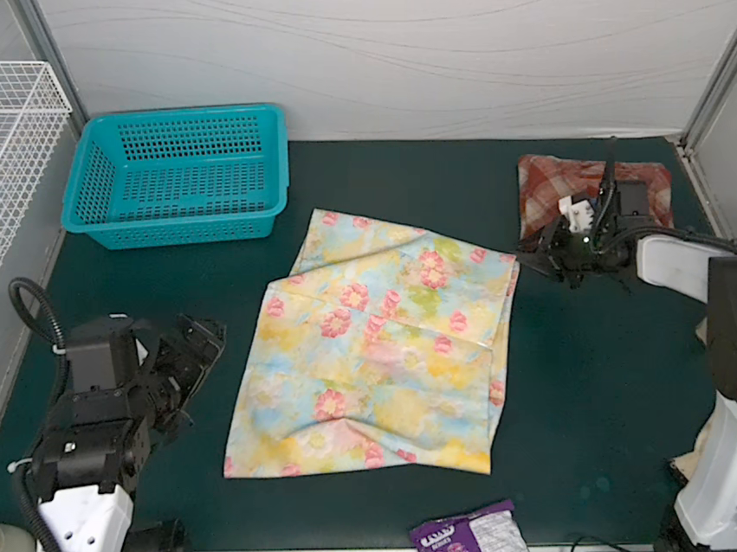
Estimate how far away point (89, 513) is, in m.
0.498
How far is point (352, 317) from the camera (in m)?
0.975
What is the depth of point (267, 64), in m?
1.126
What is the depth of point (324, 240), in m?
1.081
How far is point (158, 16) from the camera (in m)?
1.049
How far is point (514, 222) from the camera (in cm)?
111.1
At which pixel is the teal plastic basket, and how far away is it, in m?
(212, 175), 1.188 m
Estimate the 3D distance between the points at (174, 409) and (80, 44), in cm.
70.2
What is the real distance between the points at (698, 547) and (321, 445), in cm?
44.3
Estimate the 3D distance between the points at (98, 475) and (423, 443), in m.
0.425
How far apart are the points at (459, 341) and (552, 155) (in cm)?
43.4
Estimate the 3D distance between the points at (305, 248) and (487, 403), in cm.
39.3
